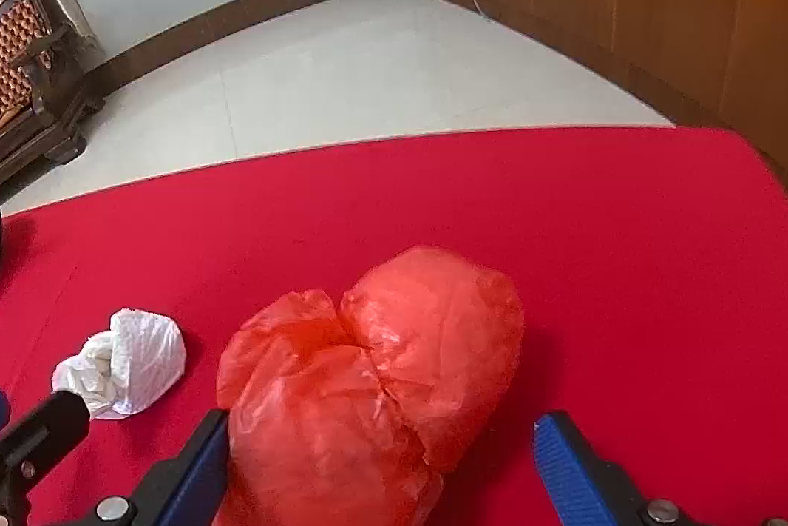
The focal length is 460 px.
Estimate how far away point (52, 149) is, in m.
1.548
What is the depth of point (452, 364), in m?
0.103
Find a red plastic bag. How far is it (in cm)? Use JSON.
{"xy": [365, 422], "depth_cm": 9.3}
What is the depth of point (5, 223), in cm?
34.2
